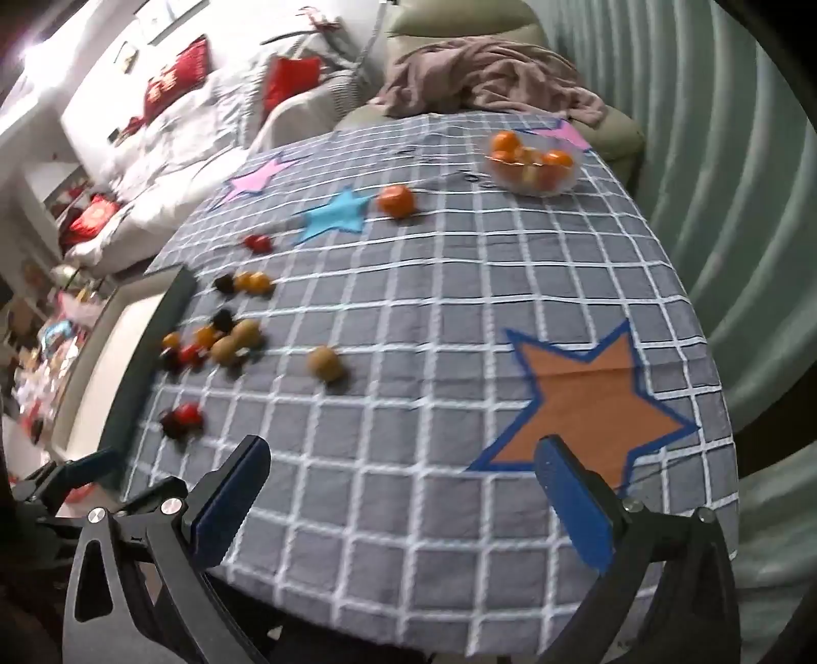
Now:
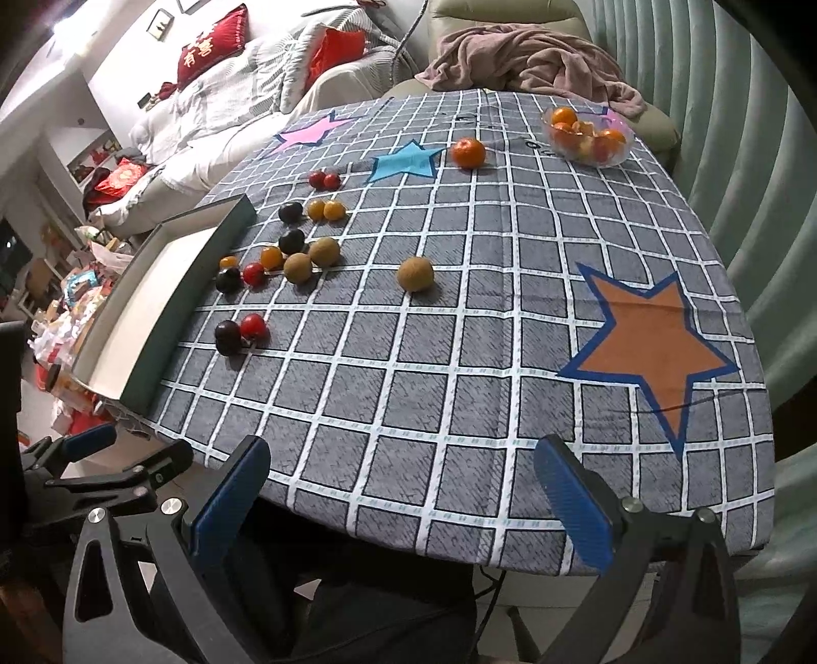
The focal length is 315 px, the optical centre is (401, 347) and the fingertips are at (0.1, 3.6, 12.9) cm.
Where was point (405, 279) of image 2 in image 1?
[314, 370]
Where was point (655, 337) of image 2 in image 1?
[592, 410]
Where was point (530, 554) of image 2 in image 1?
[433, 639]
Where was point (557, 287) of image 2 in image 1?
[478, 363]
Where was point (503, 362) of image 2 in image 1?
[409, 459]
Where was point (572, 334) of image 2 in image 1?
[489, 421]
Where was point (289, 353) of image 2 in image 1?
[221, 442]
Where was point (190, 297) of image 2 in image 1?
[141, 375]
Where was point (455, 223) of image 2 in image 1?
[376, 291]
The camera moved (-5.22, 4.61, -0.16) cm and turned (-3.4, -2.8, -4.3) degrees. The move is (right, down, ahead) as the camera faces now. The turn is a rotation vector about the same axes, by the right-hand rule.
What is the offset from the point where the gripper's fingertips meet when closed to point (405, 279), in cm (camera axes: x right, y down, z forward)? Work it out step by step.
Same point in image 1: (314, 370)
Lens distortion: small
With the camera's turn undone = (314, 370) rotated by (3.4, 2.8, 4.3) degrees = (330, 345)
Disparity in x = 330 - 405 = -75 px
Pixels from centre = 330 - 401 = -71 px
Depth = (focal length * move right - pixels from centre * move ahead) / disparity = (315 * (-5.22) - (-71) * (-0.16)) / (-75) = (-1644.3 - 11.36) / (-75) = -1655.66 / (-75) = 22.1 cm
Right of the camera = (x - centre x) * depth / focal length = (405 - 401) * 22.1 / 315 = 0.3 cm
Down from the camera = (y - centre y) * depth / focal length = (279 - 347) * 22.1 / 315 = -4.8 cm
Offset = (right, down, depth) - fingertips = (0.3, -4.8, 22.1) - (0.1, 3.6, 12.9) = (0.2, -8.4, 9.2) cm
Would the fingertips close on that exact spot? no
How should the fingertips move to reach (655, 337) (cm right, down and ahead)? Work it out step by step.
Same point in image 1: (592, 410)
Lens distortion: too large to triangulate
Depth: about 16.5 cm
Right of the camera: about 17.7 cm
Down from the camera: about -0.7 cm
Offset = (right, down, depth) - fingertips = (17.7, -0.7, 16.5) - (0.1, 3.6, 12.9) = (17.6, -4.3, 3.6) cm
Would the fingertips close on that exact spot? no
